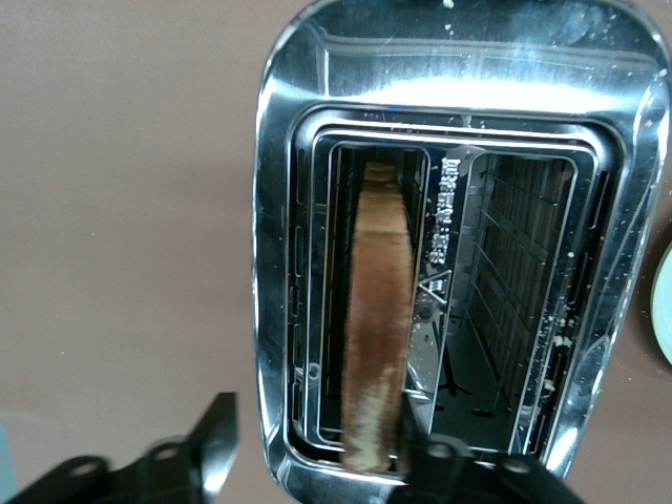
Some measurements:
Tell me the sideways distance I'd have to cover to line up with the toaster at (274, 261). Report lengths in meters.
Just about 0.016 meters to the left.
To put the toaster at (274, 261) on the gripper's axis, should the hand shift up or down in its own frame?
You'd move up.
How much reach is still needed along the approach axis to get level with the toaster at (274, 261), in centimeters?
Around 0.9 centimeters forward.
